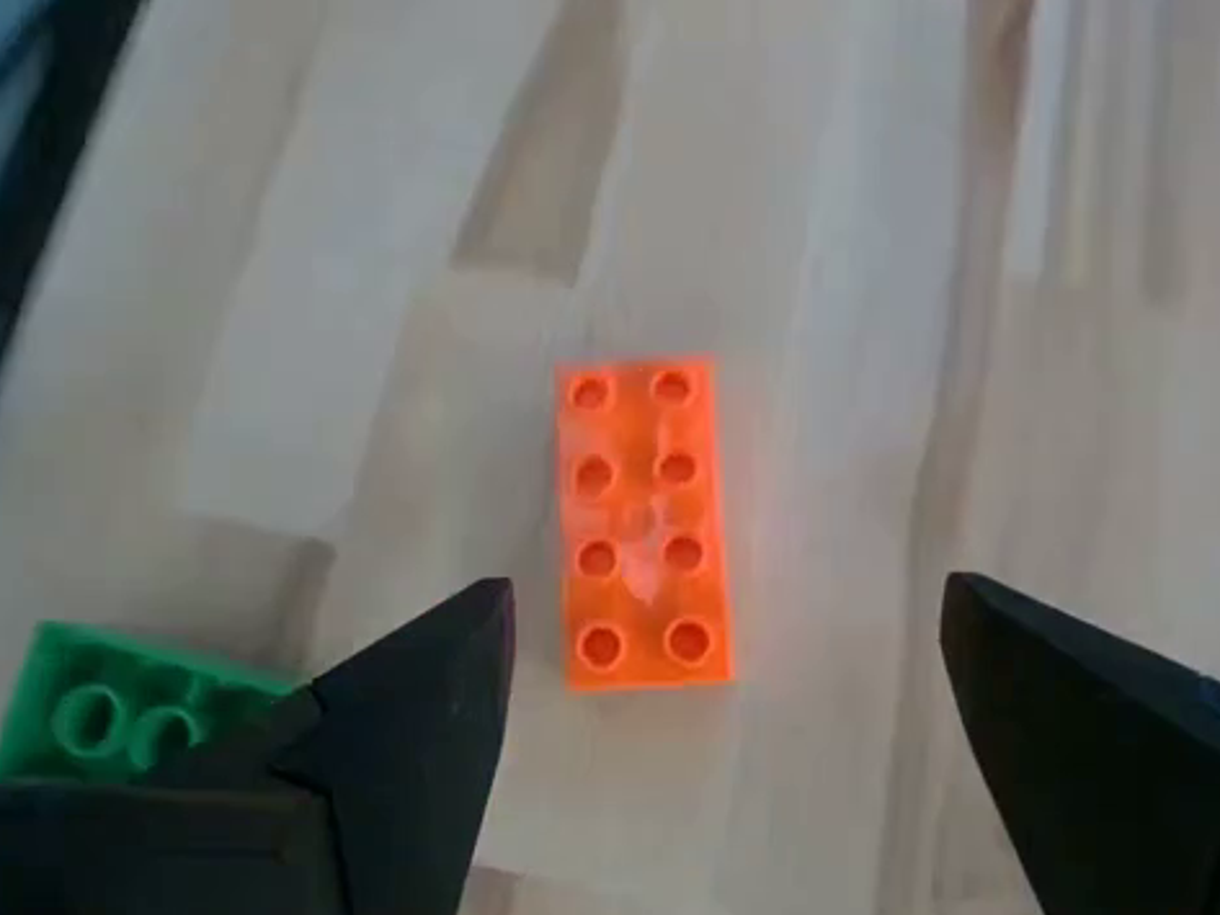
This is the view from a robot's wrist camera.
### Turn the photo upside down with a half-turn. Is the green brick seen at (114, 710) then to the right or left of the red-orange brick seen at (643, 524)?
right

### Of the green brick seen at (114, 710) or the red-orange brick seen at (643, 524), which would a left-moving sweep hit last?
the green brick

